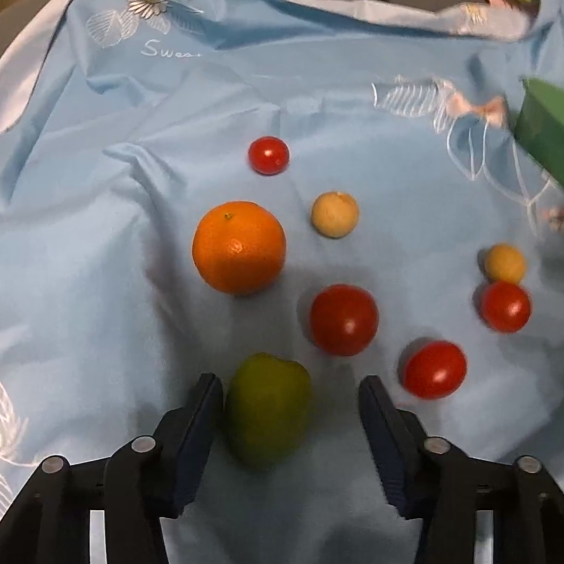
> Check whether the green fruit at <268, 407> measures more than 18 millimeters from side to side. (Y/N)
Y
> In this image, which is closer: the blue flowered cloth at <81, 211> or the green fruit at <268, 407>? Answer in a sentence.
The nearer to the camera, of the blue flowered cloth at <81, 211> and the green fruit at <268, 407>, is the green fruit.
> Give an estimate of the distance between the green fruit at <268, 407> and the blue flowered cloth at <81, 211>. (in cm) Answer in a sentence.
Measured point to point, the green fruit at <268, 407> and the blue flowered cloth at <81, 211> are 14.4 centimeters apart.
